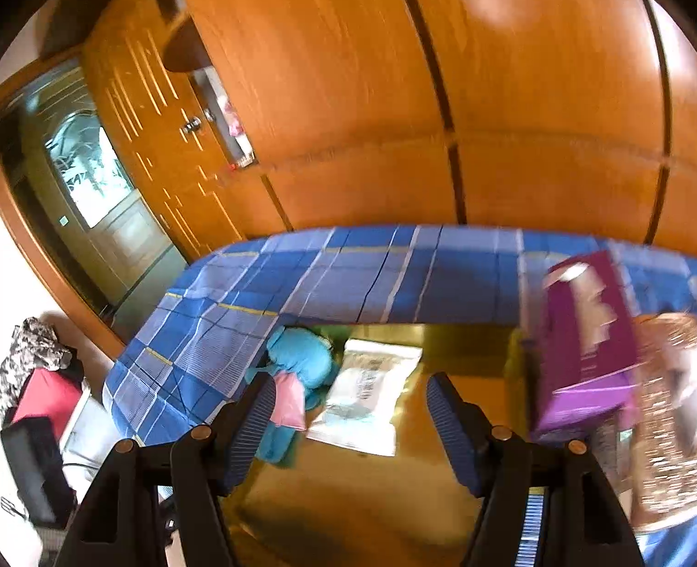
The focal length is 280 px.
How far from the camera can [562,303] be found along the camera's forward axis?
147 millimetres

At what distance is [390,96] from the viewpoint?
0.36 metres

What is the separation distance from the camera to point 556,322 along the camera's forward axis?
0.489 ft

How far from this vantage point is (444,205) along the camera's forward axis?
17.89 inches

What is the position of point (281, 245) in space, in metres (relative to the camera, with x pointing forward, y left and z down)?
(0.599, 0.145, -0.083)

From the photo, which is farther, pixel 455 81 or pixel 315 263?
pixel 315 263

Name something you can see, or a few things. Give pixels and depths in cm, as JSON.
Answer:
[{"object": "gold tray", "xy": [356, 507], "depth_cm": 19.8}, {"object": "teal plush toy", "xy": [303, 353], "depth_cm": 29.2}, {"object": "purple box", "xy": [586, 342], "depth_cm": 11.7}, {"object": "wipes pack", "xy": [365, 395], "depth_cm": 24.9}, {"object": "bed", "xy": [310, 273], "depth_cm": 48.3}]

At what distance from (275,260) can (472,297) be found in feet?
1.27

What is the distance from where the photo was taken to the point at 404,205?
0.49m

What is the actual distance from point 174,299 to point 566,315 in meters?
0.75

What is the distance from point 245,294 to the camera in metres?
0.51

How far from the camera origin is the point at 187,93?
83.5 cm

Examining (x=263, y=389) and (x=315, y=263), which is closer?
(x=263, y=389)

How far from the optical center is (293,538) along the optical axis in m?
0.18

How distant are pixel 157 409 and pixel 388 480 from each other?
1.270 feet

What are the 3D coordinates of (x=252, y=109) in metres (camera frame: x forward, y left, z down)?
(0.446, 0.183, -0.337)

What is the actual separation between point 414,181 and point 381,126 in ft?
0.35

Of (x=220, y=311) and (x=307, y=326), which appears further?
(x=220, y=311)
